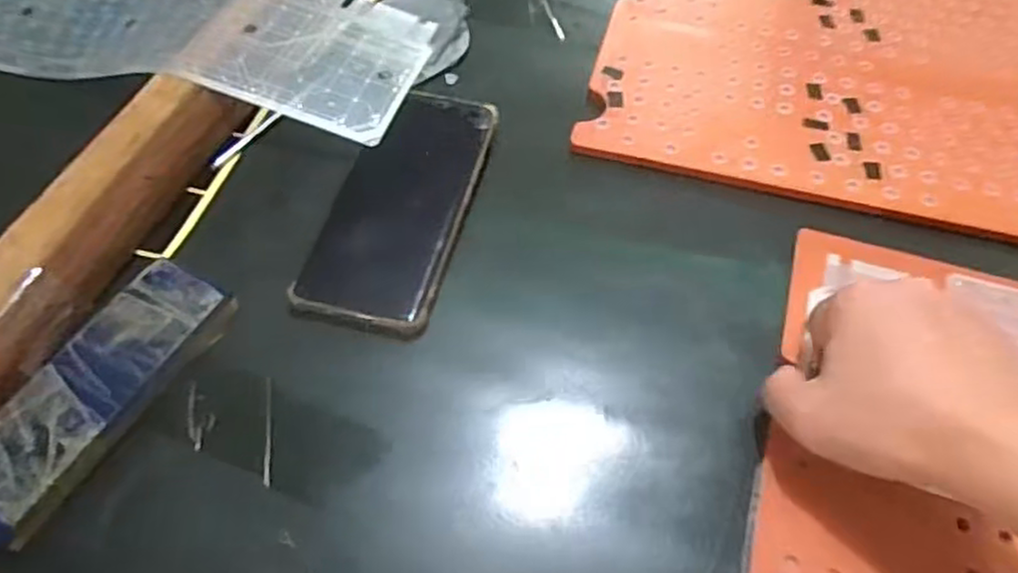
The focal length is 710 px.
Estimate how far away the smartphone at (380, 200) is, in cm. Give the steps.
Edges: (438, 95), (353, 326)
True size across the line of sight ≈ 14.6 cm
Apparent size = √((438 - 353)² + (326 - 95)²) = 246 px
Depth = focal length · true size / apparent size = 710 · 14.6 / 246 = 42.1 cm
